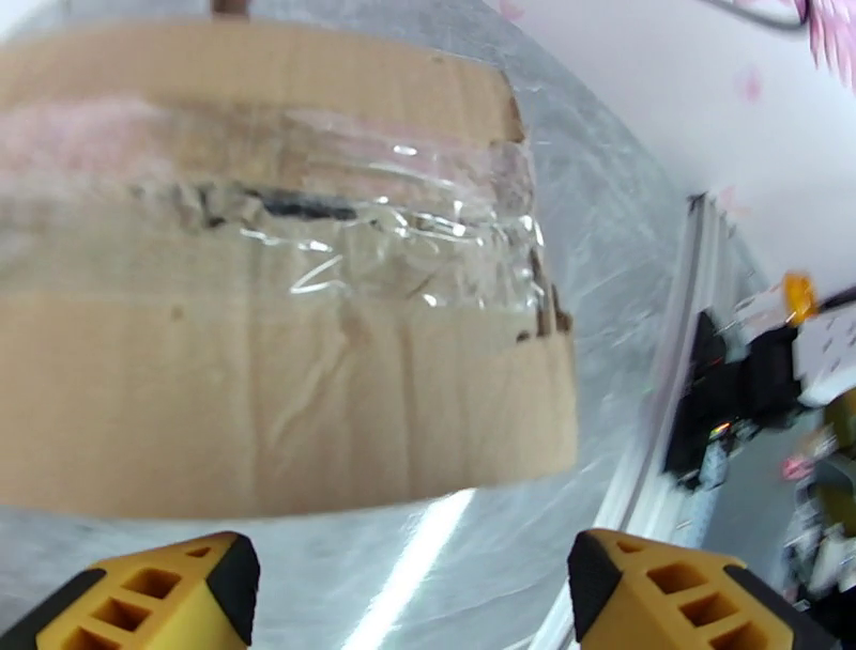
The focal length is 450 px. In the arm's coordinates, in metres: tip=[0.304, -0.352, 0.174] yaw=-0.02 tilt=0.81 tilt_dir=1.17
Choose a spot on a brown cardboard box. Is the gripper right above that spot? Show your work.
Brown cardboard box: at (173, 384)
Going straight down, the gripper lands at: (428, 555)
Gap right in the picture ≈ -0.054 m
Gap up in the picture ≈ 0.034 m
Picture right, in the arm's axes = (cos(yaw), sin(yaw)) = (cos(-0.02), sin(-0.02)) = (1.000, -0.020)
Picture up, in the arm's axes = (-sin(yaw), cos(yaw)) = (0.020, 1.000)
Move = gap right * picture right + gap up * picture up = -0.054 * (1.000, -0.020) + 0.034 * (0.020, 1.000) = (-0.053, 0.035) m
Goal = tip + move = (0.304, -0.352) + (-0.053, 0.035) = (0.251, -0.317) m
Length of the move = sqrt((-0.053)^2 + 0.035^2) = 0.064 m
Lined up (within 0.02 m)? 0.064 >= 0.02, so no
